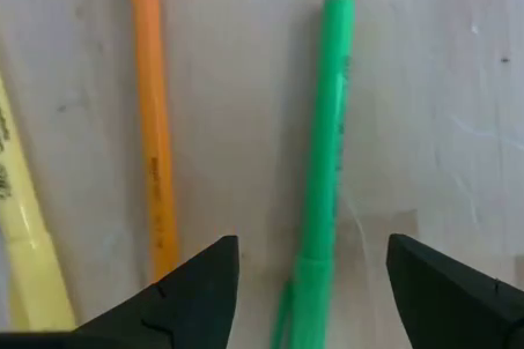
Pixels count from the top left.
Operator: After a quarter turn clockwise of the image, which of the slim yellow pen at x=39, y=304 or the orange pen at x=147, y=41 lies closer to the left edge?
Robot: The slim yellow pen.
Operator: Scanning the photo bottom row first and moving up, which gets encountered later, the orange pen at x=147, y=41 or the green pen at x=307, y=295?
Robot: The orange pen.
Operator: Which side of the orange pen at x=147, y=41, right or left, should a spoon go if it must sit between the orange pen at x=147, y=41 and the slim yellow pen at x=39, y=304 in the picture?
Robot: Left.
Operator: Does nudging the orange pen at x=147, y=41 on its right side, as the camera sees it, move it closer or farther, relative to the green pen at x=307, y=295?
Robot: Farther.
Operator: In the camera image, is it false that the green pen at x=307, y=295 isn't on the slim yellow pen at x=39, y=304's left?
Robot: No.
